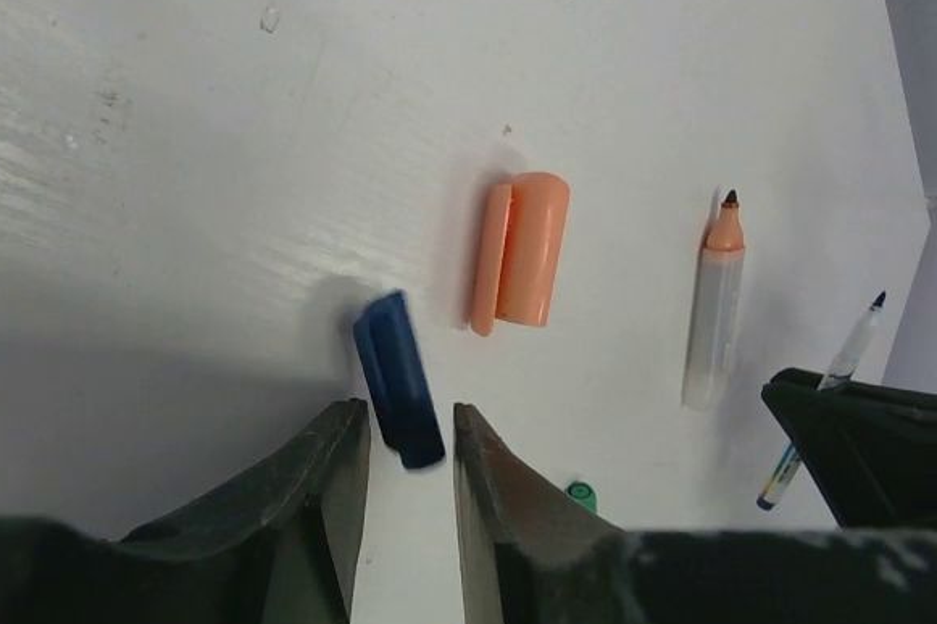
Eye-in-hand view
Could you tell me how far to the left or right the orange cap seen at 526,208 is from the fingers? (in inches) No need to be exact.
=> Right by 1in
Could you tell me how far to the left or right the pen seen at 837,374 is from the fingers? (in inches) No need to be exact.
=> Right by 8in
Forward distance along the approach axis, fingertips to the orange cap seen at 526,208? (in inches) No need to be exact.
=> 2in
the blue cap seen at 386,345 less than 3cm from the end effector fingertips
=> Yep
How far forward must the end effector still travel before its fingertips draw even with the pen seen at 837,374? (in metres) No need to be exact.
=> 0.11m
